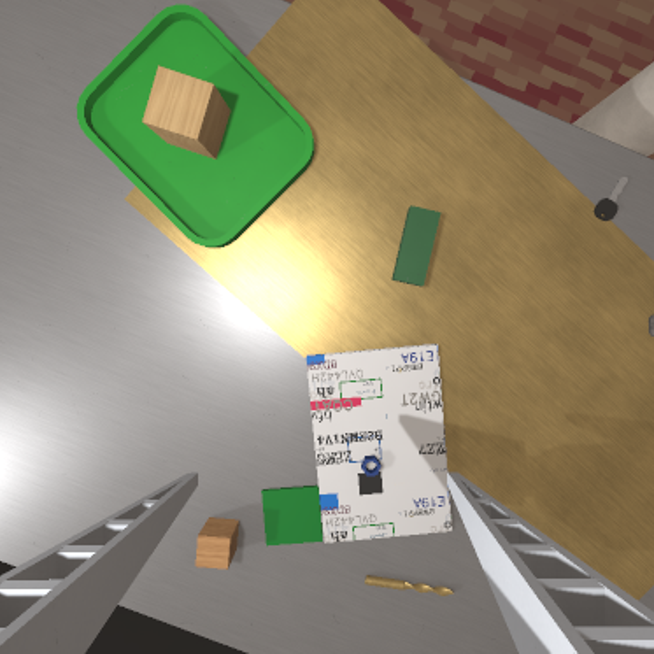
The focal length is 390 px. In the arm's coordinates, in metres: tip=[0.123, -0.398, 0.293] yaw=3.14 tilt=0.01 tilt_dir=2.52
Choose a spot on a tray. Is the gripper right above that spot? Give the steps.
Tray: at (184, 176)
Going straight down, the gripper lands at: (337, 362)
Gap right in the picture ≈ -0.140 m
Gap up in the picture ≈ 0.173 m
Picture right, in the arm's axes = (cos(yaw), sin(yaw)) = (cos(3.14), sin(3.14)) = (-1.000, 0.002)
Picture up, in the arm's axes = (-sin(yaw), cos(yaw)) = (-0.002, -1.000)
Move = gap right × picture right + gap up × picture up = -0.140 × (-1.000, 0.002) + 0.173 × (-0.002, -1.000) = (0.140, -0.173) m
New position = tip + move = (0.123, -0.398) + (0.140, -0.173) = (0.263, -0.571) m
Length of the move = √(0.140² + (-0.173)²) = 0.223 m
Lined up (within 0.02 m)? 0.223 ≥ 0.02, so no
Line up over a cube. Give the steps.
Cube: at (186, 113)
Going straight down, the gripper lands at: (337, 362)
Gap right in the picture ≈ -0.119 m
Gap up in the picture ≈ 0.209 m
Picture right, in the arm's axes = (cos(yaw), sin(yaw)) = (cos(3.14), sin(3.14)) = (-1.000, 0.002)
Picture up, in the arm's axes = (-sin(yaw), cos(yaw)) = (-0.002, -1.000)
Move = gap right × picture right + gap up × picture up = -0.119 × (-1.000, 0.002) + 0.209 × (-0.002, -1.000) = (0.119, -0.209) m
New position = tip + move = (0.123, -0.398) + (0.119, -0.209) = (0.242, -0.607) m
Length of the move = √(0.119² + (-0.209)²) = 0.241 m
Lined up before the move (within 0.02 m)? 0.241 ≥ 0.02, so no
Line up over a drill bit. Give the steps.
Drill bit: at (405, 584)
Going straight down, the gripper lands at: (337, 362)
Gap right in the picture ≈ 0.065 m
Gap up in the picture ≈ -0.223 m
Picture right, in the arm's axes = (cos(yaw), sin(yaw)) = (cos(3.14), sin(3.14)) = (-1.000, 0.002)
Picture up, in the arm's axes = (-sin(yaw), cos(yaw)) = (-0.002, -1.000)
Move = gap right × picture right + gap up × picture up = 0.065 × (-1.000, 0.002) + (-0.223) × (-0.002, -1.000) = (-0.065, 0.223) m
New position = tip + move = (0.123, -0.398) + (-0.065, 0.223) = (0.058, -0.175) m
Length of the move = √((-0.065)² + 0.223²) = 0.232 m
Lined up before the move (within 0.02 m)? 0.232 ≥ 0.02, so no
